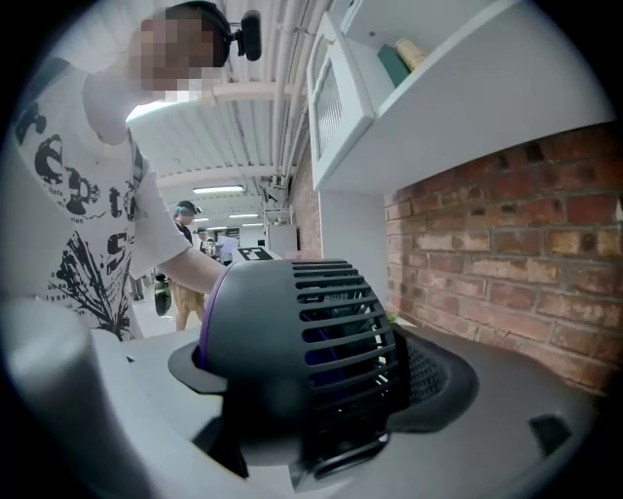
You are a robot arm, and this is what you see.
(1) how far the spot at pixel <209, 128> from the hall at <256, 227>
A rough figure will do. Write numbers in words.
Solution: Two hundred sixty-nine centimetres.
